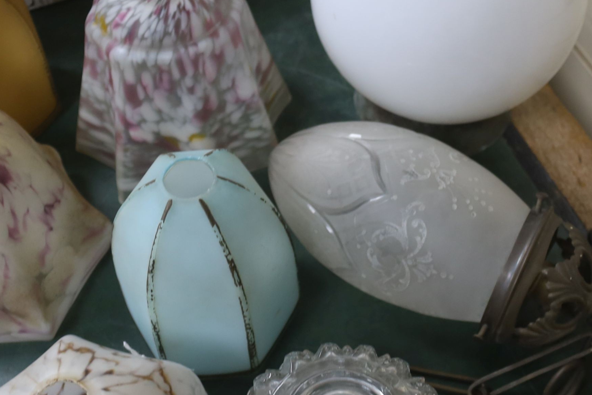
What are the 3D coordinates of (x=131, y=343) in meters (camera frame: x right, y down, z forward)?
(-0.09, 0.08, 0.44)

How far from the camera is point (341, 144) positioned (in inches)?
16.1

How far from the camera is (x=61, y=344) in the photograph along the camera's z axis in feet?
1.19

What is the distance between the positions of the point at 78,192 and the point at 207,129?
0.29 ft

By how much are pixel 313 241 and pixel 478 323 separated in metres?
0.10

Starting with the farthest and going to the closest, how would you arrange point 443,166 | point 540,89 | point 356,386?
point 540,89
point 443,166
point 356,386

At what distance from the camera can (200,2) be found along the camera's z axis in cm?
41

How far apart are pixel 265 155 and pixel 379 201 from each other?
111mm

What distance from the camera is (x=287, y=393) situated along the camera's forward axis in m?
0.34

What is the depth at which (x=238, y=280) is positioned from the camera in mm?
370

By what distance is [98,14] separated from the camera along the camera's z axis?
0.42 m

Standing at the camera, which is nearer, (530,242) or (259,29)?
(530,242)

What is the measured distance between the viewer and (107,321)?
1.46ft

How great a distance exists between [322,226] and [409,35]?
4.3 inches

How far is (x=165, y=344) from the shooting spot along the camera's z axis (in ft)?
1.31

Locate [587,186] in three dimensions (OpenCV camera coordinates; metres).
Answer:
(0.18, -0.01, 0.49)

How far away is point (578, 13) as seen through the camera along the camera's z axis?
0.39 meters

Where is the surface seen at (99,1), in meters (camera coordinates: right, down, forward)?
(-0.11, -0.11, 0.43)

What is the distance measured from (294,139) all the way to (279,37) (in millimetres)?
151

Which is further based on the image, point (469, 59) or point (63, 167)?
point (63, 167)

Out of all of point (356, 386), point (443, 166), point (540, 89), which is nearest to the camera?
point (356, 386)

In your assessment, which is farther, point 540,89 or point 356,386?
point 540,89

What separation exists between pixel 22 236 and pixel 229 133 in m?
0.13
